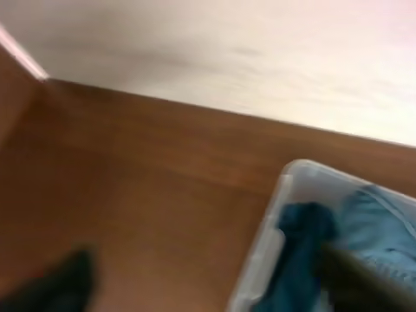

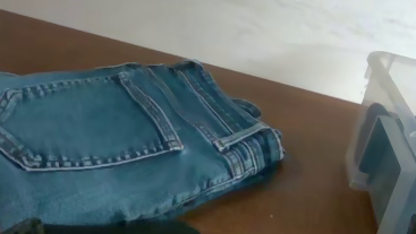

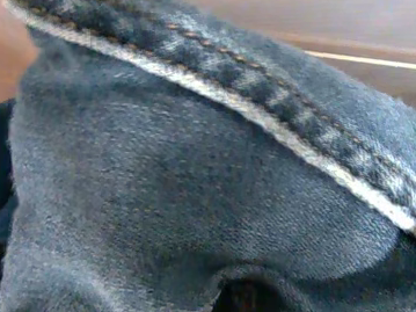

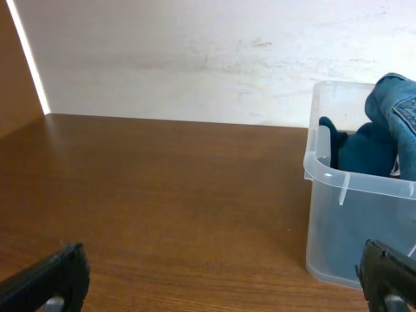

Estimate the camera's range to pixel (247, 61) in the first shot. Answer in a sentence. Measured from the camera, pixel (247, 61) in the first shot is 42.9 cm away.
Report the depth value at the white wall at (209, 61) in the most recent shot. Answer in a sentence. Looking through the camera, the white wall at (209, 61) in the most recent shot is about 58.2 cm away.
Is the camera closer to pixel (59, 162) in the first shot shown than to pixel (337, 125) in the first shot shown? no
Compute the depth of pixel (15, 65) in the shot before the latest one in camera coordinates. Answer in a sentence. The estimated depth of pixel (15, 65) in the shot before the latest one from the camera is 24.9 cm.
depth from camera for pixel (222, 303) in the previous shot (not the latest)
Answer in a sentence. The z-distance from the camera to pixel (222, 303) in the previous shot (not the latest) is 7.7 cm.
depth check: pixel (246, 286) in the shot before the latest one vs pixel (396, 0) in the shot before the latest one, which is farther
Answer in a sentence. Comparing pixel (396, 0) in the shot before the latest one and pixel (246, 286) in the shot before the latest one, the more distant object is pixel (396, 0) in the shot before the latest one.
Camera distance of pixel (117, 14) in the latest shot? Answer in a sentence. From the lens, pixel (117, 14) in the latest shot is about 58.0 cm away.
